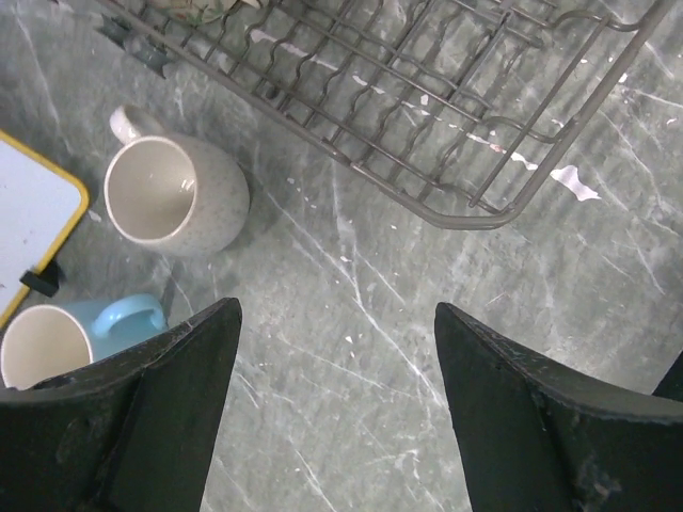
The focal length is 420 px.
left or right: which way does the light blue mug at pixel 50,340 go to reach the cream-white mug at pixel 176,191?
right
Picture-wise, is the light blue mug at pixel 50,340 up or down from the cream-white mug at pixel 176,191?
down
